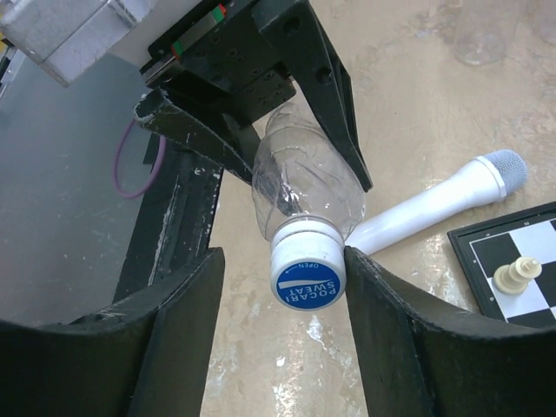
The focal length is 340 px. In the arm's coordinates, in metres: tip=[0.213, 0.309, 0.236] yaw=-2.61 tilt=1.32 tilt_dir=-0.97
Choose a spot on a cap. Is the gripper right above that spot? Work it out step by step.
Cap: pixel (307, 267)
Going straight down, the gripper lands at: (281, 254)
Offset right in the image: about 0.015 m
Offset up in the image: about -0.011 m
Image right, in the arm's axes = (cos(yaw), sin(yaw)) = (cos(-2.61), sin(-2.61)) = (-0.862, -0.507)
Image up, in the arm's axes = (-sin(yaw), cos(yaw)) = (0.507, -0.862)
Move = offset right * image right + offset up * image up = 0.015 * (-0.862, -0.507) + (-0.011) * (0.507, -0.862) = (-0.019, 0.002) m
New position = tip + move = (0.213, 0.309) + (-0.019, 0.002) = (0.194, 0.311) m
Distance to move = sqrt((-0.019)^2 + 0.002^2) = 0.019 m
Lined up (within 0.02 m)? 0.019 < 0.02, so yes
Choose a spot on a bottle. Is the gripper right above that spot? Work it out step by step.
Bottle: pixel (307, 193)
Going straight down, the gripper lands at: (281, 254)
Offset right in the image: about 0.013 m
Offset up in the image: about 0.027 m
Image right, in the arm's axes = (cos(yaw), sin(yaw)) = (cos(-2.61), sin(-2.61)) = (-0.862, -0.507)
Image up, in the arm's axes = (-sin(yaw), cos(yaw)) = (0.507, -0.862)
Move = offset right * image right + offset up * image up = 0.013 * (-0.862, -0.507) + 0.027 * (0.507, -0.862) = (0.002, -0.030) m
New position = tip + move = (0.213, 0.309) + (0.002, -0.030) = (0.215, 0.279) m
Distance to move = sqrt(0.002^2 + (-0.030)^2) = 0.030 m
Lined up (within 0.02 m)? 0.030 >= 0.02, so no
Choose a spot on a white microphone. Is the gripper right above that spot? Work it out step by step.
White microphone: pixel (493, 175)
Going straight down, the gripper lands at: (281, 254)
Offset right in the image: about 0.153 m
Offset up in the image: about 0.116 m
Image right, in the arm's axes = (cos(yaw), sin(yaw)) = (cos(-2.61), sin(-2.61)) = (-0.862, -0.507)
Image up, in the arm's axes = (-sin(yaw), cos(yaw)) = (0.507, -0.862)
Move = offset right * image right + offset up * image up = 0.153 * (-0.862, -0.507) + 0.116 * (0.507, -0.862) = (-0.073, -0.178) m
New position = tip + move = (0.213, 0.309) + (-0.073, -0.178) = (0.140, 0.131) m
Distance to move = sqrt((-0.073)^2 + (-0.178)^2) = 0.192 m
Lined up (within 0.02 m)? 0.192 >= 0.02, so no
